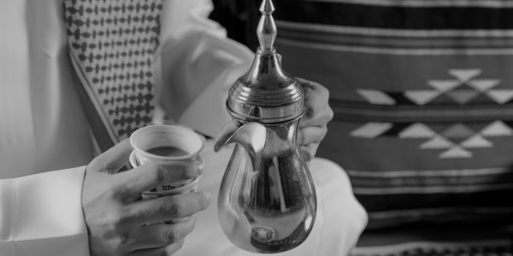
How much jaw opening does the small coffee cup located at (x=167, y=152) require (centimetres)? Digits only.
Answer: 6.7
